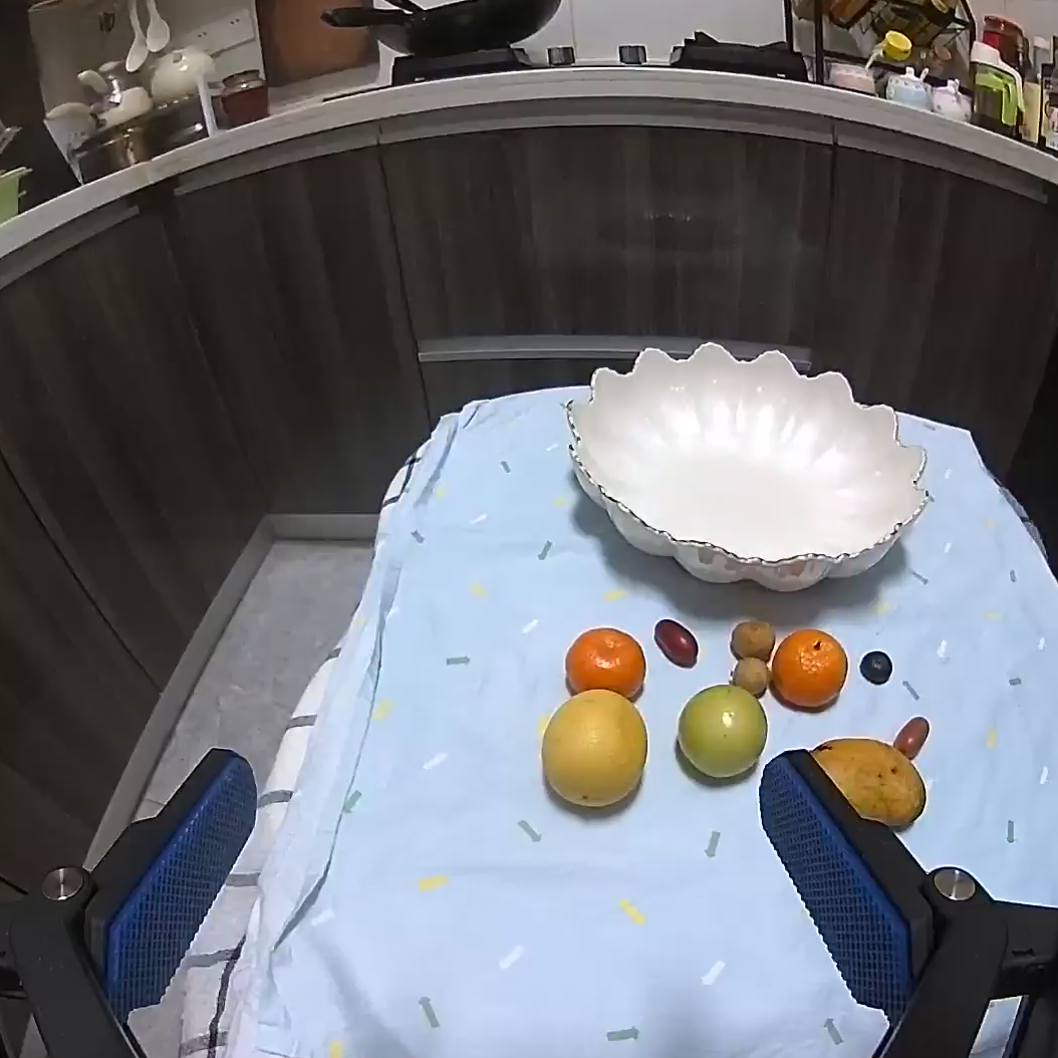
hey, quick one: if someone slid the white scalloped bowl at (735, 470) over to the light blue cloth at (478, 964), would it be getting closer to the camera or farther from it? closer
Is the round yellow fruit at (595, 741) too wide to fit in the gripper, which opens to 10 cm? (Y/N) N
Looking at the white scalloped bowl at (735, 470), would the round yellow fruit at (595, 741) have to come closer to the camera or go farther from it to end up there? farther
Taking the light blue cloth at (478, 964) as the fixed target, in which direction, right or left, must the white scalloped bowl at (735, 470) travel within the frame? left
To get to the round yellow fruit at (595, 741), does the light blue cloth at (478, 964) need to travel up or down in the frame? up
